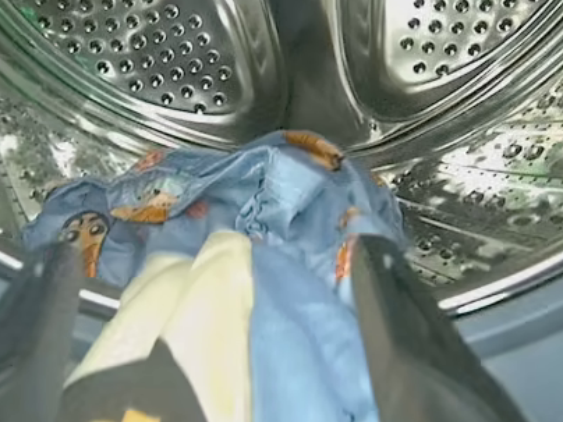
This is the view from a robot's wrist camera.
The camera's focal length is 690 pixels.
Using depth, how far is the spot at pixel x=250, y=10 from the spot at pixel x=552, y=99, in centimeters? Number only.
21.6
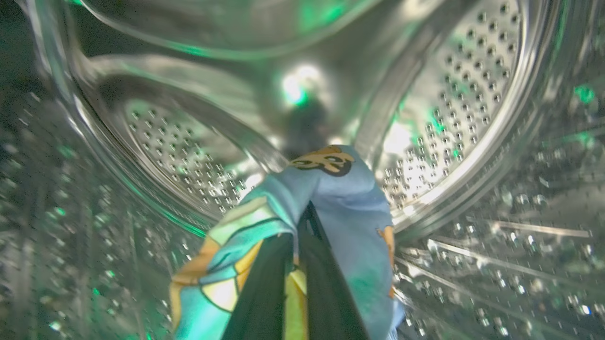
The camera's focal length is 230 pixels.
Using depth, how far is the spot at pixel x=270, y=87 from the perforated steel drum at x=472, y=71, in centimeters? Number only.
21.9
